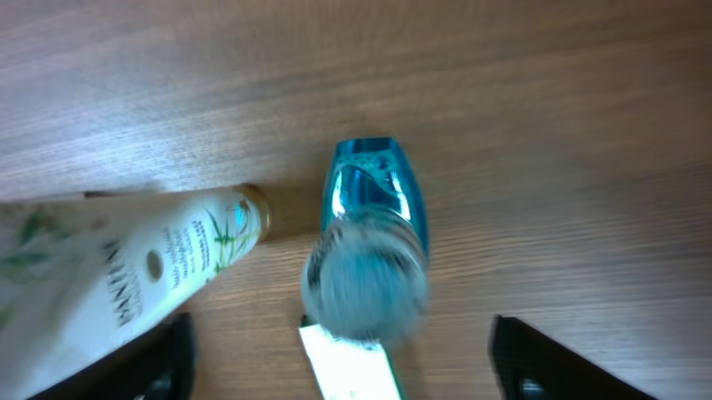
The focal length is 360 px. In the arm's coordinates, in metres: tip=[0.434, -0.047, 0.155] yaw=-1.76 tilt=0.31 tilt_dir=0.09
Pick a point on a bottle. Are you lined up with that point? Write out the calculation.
Bottle: at (109, 259)
Going straight down, the gripper lands at: (351, 330)
Offset right in the picture: about -0.088 m
Offset up in the picture: about 0.009 m
Picture right, in the arm's axes = (cos(yaw), sin(yaw)) = (cos(-1.76), sin(-1.76)) = (-0.188, -0.982)
Picture up, in the arm's axes = (-sin(yaw), cos(yaw)) = (0.982, -0.188)
Move = offset right * picture right + offset up * picture up = -0.088 * (-0.188, -0.982) + 0.009 * (0.982, -0.188) = (0.025, 0.085) m
New position = tip + move = (0.434, -0.047) + (0.025, 0.085) = (0.459, 0.038) m
Distance to move = sqrt(0.025^2 + 0.085^2) = 0.089 m
Lined up (within 0.02 m)? 0.089 >= 0.02, so no
